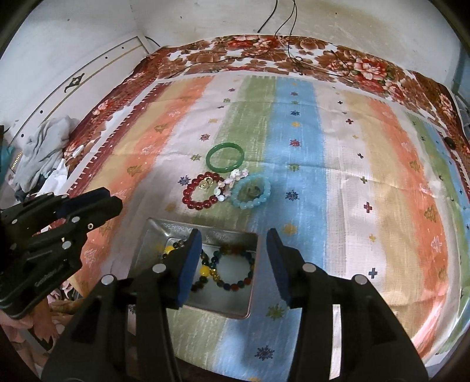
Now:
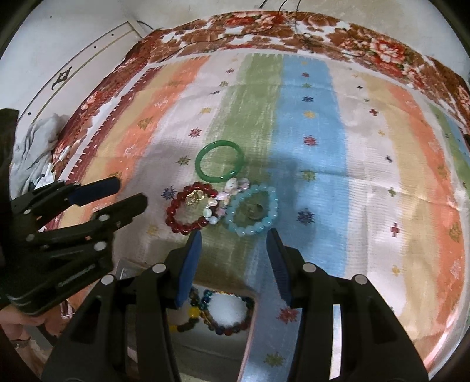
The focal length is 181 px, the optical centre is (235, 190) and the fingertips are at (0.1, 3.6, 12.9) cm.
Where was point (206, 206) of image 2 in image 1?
[216, 187]
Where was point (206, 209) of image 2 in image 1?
[216, 189]
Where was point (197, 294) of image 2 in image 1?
[207, 255]
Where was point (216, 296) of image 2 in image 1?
[224, 256]
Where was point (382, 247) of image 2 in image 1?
[357, 219]
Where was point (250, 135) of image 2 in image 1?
[249, 139]
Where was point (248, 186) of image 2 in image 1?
[248, 174]
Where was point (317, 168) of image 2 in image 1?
[300, 162]
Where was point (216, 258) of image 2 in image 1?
[224, 226]
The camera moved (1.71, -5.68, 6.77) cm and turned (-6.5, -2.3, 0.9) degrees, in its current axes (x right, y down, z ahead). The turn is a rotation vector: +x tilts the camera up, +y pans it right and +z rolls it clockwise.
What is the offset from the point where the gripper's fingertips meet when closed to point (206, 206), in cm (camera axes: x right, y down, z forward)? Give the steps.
Same point in image 1: (216, 187)
Lens distortion: small
Corrected for the turn = (216, 187) rotated by (6.5, 2.3, -0.9) degrees = (223, 167)
Parallax in y = 167 - 206 = -39 px
Pixels from centre = 167 - 190 = -23 px
Depth = (focal length × move down - pixels from centre × move ahead) / parallax = (181 × (-5.68) - (-23) × 6.77) / (-39) = (-1028.08 - (-155.71)) / (-39) = -872.37 / (-39) = 22.4 cm
Right of the camera = (x - centre x) × depth / focal length = (206 - 235) × 22.4 / 181 = -3.6 cm
Down from the camera = (y - centre y) × depth / focal length = (206 - 190) × 22.4 / 181 = 2.0 cm
From the fingertips = (right, down, depth) - fingertips = (-3.6, 2.0, 22.4) - (0.1, 3.6, 12.9) = (-3.7, -1.6, 9.5) cm
Would closing now pinch that exact spot? no
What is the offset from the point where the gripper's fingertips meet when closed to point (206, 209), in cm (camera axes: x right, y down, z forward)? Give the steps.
Same point in image 1: (216, 189)
Lens distortion: small
Corrected for the turn = (216, 189) rotated by (6.5, 2.3, -0.9) degrees = (223, 169)
Parallax in y = 169 - 209 = -40 px
Pixels from centre = 169 - 190 = -21 px
Depth = (focal length × move down - pixels from centre × move ahead) / parallax = (181 × (-5.68) - (-21) × 6.77) / (-40) = (-1028.08 - (-142.17)) / (-40) = -885.91 / (-40) = 22.1 cm
Right of the camera = (x - centre x) × depth / focal length = (206 - 235) × 22.1 / 181 = -3.5 cm
Down from the camera = (y - centre y) × depth / focal length = (209 - 190) × 22.1 / 181 = 2.3 cm
From the fingertips = (right, down, depth) - fingertips = (-3.5, 2.3, 22.1) - (0.1, 3.6, 12.9) = (-3.6, -1.3, 9.2) cm
Would closing now pinch that exact spot? no
